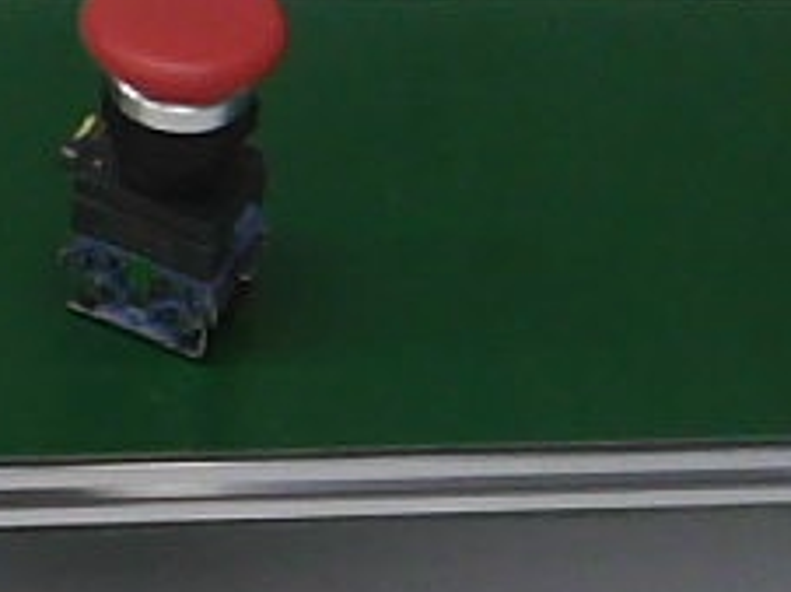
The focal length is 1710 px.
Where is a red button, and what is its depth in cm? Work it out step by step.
Pixel: (183, 29)
Edge pixels: (82, 31), (285, 31)
Size in pixels = 285 − 82 = 203 px
Actual size ≈ 3.9 cm
Depth = focal length × actual size ÷ size in pixels = 1710 × 3.9 ÷ 203 = 32.9 cm
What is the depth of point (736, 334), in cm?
38.8
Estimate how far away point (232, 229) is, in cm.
35.5
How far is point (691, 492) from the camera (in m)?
0.377
